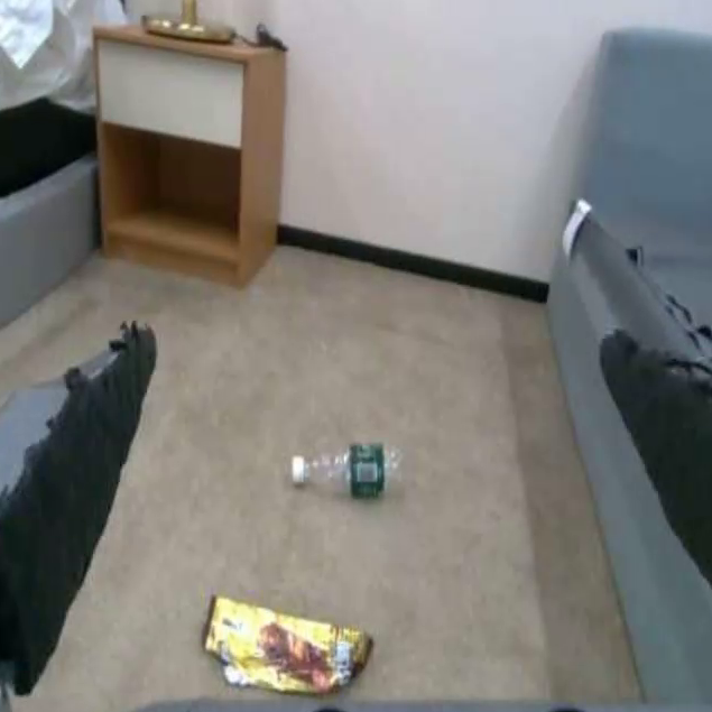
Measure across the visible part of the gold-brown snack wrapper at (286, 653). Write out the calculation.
Physical size: about 18.9 cm
Edge pixels: (204, 634), (359, 671)
Size in pixels = sqrt((359 - 204)^2 + (671 - 634)^2) = 159 px
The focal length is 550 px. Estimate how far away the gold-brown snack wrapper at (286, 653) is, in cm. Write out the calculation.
Depth = focal length * physical size / size in pixels = 550 * 18.9 / 159 = 65.4 cm
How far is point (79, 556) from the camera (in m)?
0.094
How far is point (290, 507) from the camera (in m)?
0.861
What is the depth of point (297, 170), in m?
1.654
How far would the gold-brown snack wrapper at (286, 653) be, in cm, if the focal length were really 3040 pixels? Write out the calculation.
Depth = focal length * physical size / size in pixels = 3040 * 18.9 / 159 = 361.4 cm
